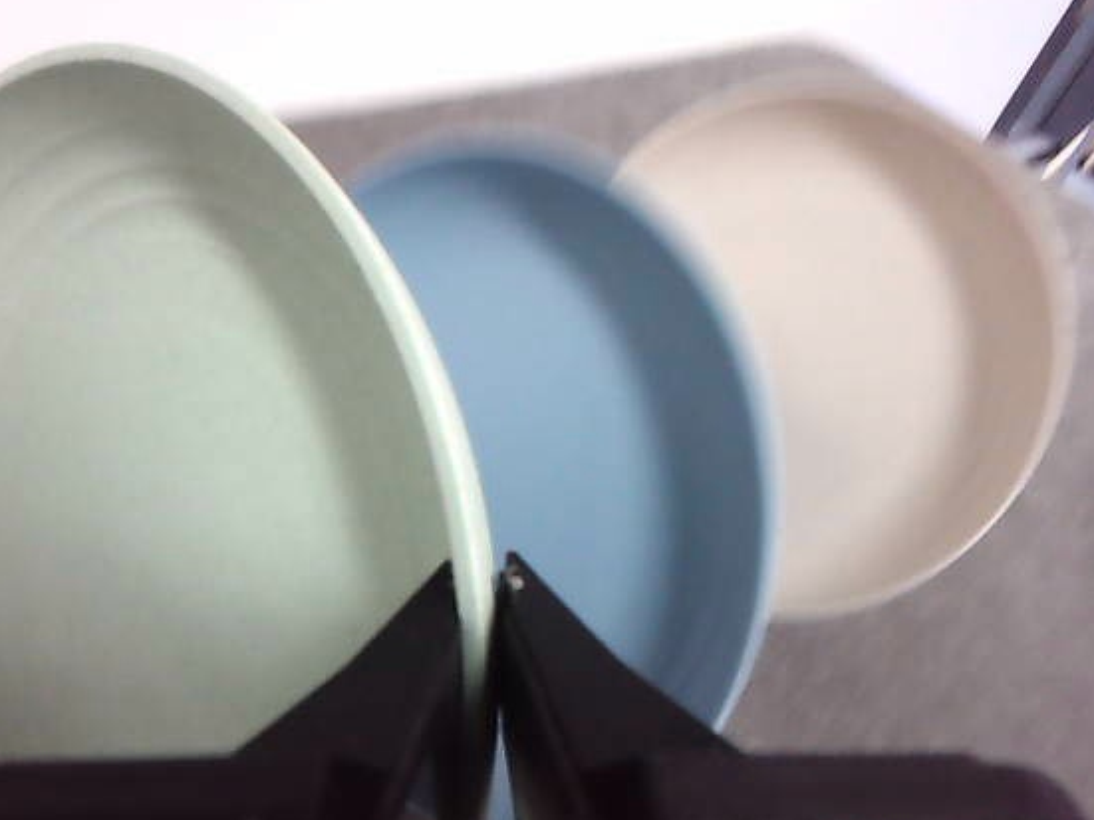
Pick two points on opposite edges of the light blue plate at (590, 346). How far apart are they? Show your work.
Actual size: about 15.6 cm
Edge pixels: (496, 143), (726, 711)
Size in pixels = sqrt((726 - 496)^2 + (711 - 143)^2) = 613 px
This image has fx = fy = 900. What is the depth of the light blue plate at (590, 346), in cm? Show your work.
Depth = focal length * actual size / size in pixels = 900 * 15.6 / 613 = 22.9 cm
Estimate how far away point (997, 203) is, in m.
0.328
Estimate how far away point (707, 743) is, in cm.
8.1
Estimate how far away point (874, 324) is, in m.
0.347
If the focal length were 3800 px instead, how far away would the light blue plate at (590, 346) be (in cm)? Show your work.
Depth = focal length * actual size / size in pixels = 3800 * 15.6 / 613 = 96.7 cm
